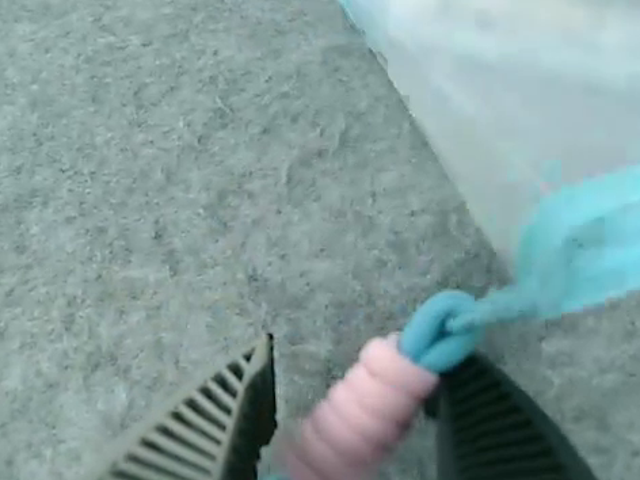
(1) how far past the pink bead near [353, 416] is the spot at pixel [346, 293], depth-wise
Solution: 4.2 in
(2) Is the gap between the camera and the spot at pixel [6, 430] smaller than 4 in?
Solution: no
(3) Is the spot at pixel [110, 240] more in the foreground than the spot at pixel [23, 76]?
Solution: yes
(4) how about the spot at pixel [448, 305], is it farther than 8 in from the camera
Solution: no
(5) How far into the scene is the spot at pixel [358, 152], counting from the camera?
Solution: 10.0 in
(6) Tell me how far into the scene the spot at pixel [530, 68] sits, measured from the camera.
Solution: 9.8 in
